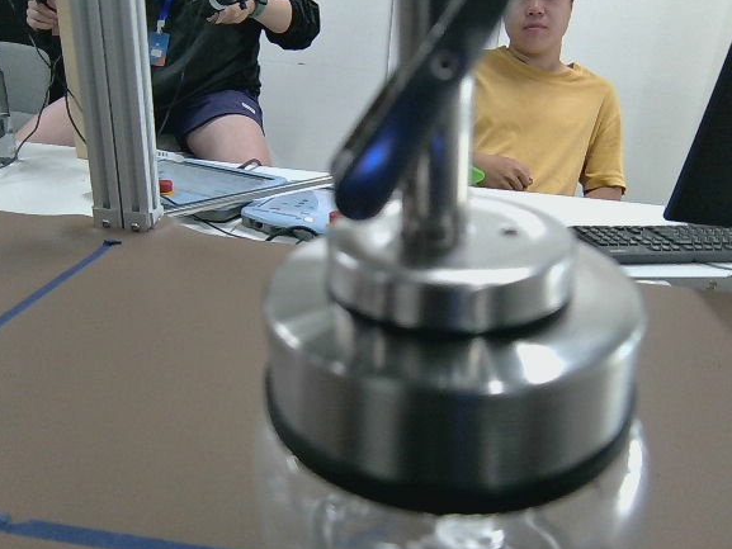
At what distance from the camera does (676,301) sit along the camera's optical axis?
1.916ft

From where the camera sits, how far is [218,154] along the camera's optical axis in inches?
57.31

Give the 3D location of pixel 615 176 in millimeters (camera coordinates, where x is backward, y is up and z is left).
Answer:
(-1524, 256, -654)

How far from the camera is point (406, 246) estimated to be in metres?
0.23

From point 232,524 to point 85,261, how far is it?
36.5 centimetres

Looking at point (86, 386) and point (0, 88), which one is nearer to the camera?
point (86, 386)

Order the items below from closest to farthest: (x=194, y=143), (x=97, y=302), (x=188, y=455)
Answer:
(x=188, y=455), (x=97, y=302), (x=194, y=143)

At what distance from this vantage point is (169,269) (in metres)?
0.57

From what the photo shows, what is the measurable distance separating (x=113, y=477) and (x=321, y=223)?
631 millimetres

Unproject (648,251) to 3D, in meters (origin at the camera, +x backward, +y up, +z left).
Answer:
(-0.941, 0.037, -0.458)

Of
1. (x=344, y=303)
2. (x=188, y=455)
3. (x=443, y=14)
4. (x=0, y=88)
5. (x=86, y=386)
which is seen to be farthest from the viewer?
(x=0, y=88)

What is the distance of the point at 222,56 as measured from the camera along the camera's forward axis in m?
1.61

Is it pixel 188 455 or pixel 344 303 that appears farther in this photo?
pixel 188 455

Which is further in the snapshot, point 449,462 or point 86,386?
point 86,386

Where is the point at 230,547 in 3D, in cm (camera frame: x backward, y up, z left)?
(-28.8, -13.4, 6.6)

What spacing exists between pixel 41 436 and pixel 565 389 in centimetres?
30.1

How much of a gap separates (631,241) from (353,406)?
894 millimetres

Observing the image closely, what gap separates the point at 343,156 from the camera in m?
0.19

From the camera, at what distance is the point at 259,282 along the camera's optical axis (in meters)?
0.56

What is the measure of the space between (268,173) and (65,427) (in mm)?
951

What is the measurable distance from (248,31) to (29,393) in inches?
58.28

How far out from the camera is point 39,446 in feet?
1.12

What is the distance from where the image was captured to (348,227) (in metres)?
0.25
